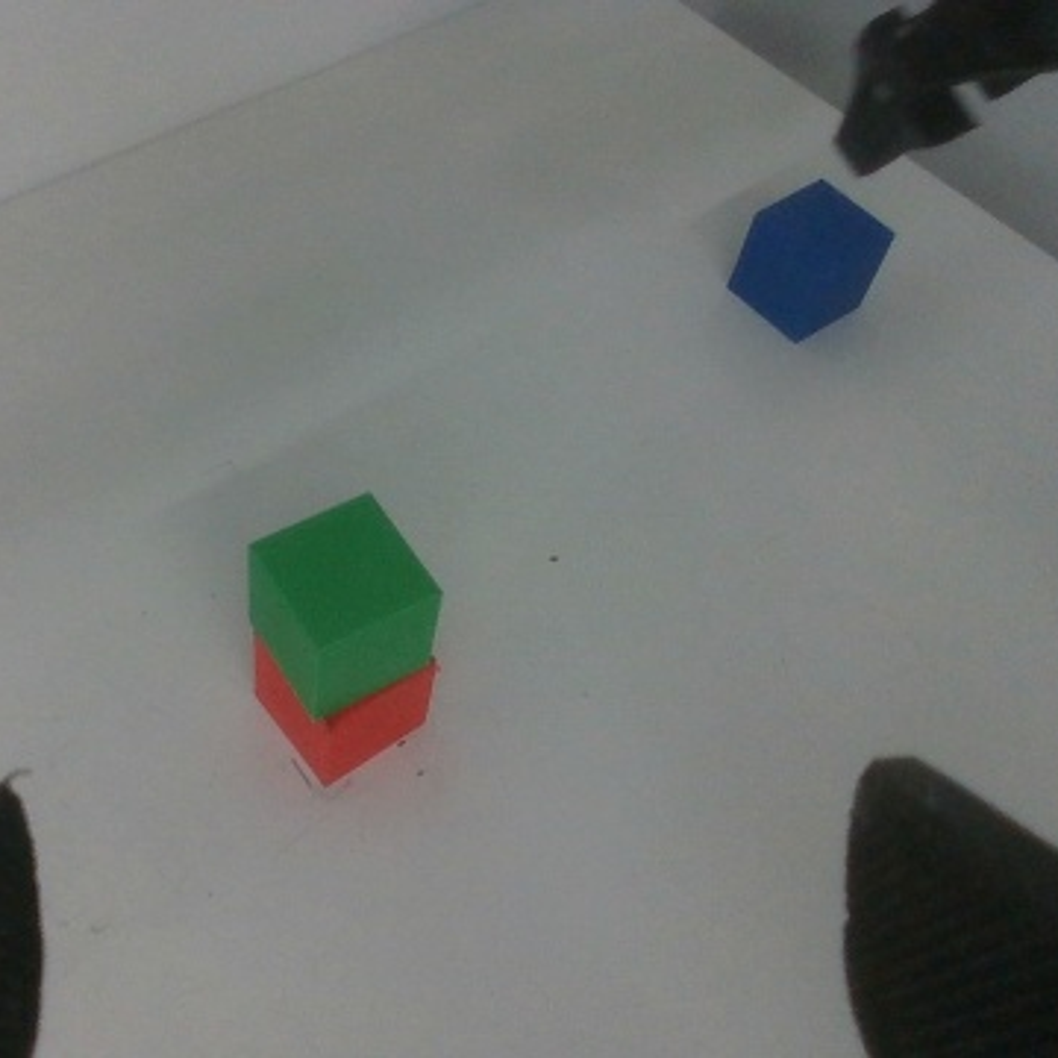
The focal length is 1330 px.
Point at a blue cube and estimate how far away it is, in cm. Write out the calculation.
Position in the image: (809, 257)
Endpoints: (762, 315), (854, 200)
Span in pixels = sqrt((854 - 762)^2 + (315 - 200)^2) = 147 px
Real span ≈ 7.0 cm
Distance = focal length * real span / span in pixels = 1330 * 7.0 / 147 = 63.3 cm
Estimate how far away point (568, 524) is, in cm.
61.8
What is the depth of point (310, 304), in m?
0.697
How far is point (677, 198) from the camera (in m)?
0.758
